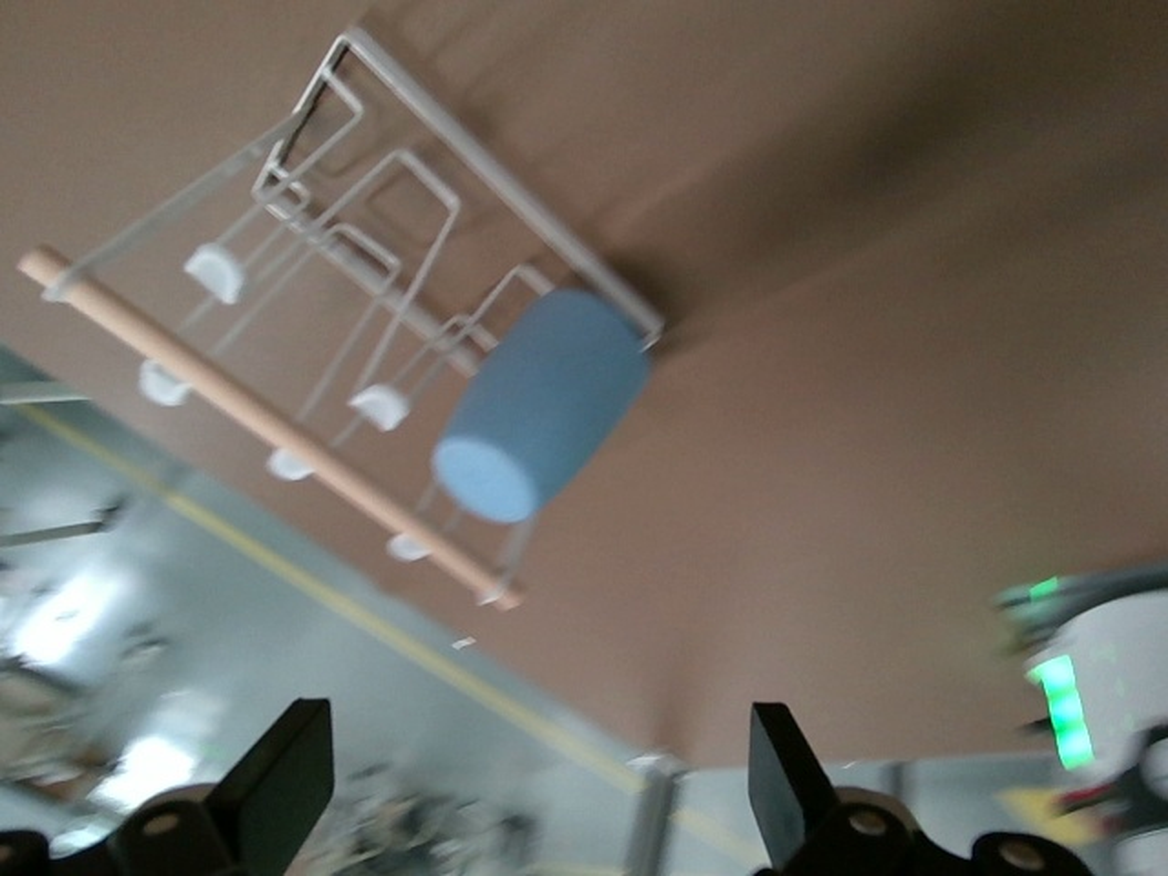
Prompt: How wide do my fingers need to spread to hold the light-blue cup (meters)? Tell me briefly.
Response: 0.068 m, roughly.

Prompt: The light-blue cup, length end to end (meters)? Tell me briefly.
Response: close to 0.125 m

